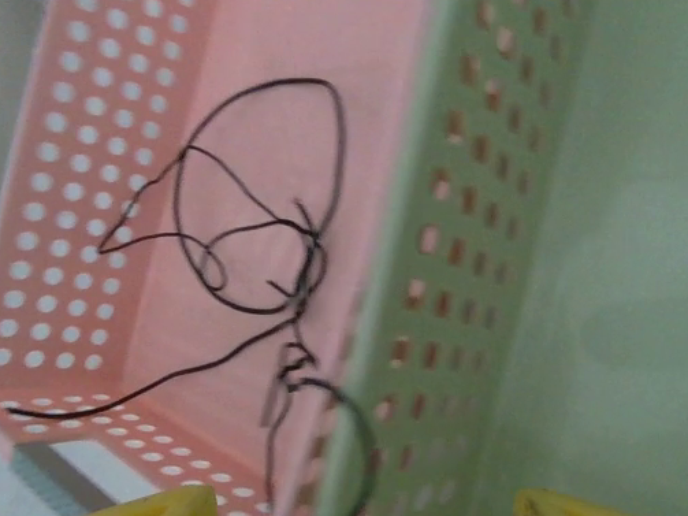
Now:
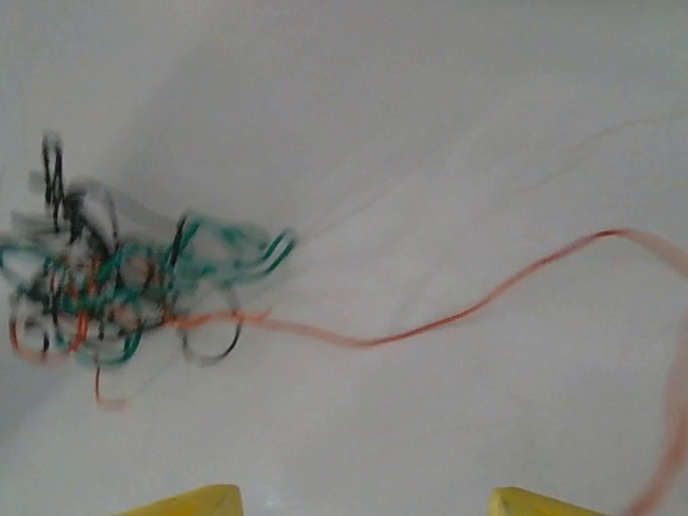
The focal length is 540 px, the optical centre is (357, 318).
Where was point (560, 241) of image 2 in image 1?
out of view
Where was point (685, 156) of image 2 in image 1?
out of view
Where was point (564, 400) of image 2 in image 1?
out of view
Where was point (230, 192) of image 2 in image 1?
out of view
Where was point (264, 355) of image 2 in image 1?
out of view
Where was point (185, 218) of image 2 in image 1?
out of view
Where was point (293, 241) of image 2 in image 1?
out of view
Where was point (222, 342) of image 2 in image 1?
out of view
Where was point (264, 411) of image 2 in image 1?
out of view
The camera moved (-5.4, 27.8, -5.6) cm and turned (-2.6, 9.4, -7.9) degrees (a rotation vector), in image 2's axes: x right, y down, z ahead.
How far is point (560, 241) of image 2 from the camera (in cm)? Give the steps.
Match in image 1: out of view, so can't triangulate
Estimated depth ≈ 21.9 cm
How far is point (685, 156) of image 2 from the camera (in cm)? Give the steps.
Match in image 1: out of view, so can't triangulate
Estimated depth ≈ 20.4 cm
